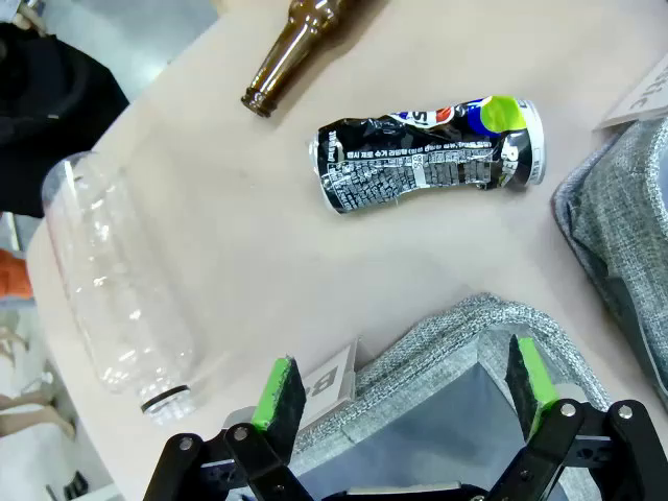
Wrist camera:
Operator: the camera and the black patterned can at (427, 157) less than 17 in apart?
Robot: Yes
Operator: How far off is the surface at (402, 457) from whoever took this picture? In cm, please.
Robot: 22.7 cm
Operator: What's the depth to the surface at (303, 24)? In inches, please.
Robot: 9.4 in
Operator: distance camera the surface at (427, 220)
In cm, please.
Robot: 24.4 cm
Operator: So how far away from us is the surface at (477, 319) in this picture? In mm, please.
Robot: 153 mm
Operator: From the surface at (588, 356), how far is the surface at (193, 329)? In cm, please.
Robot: 29.2 cm
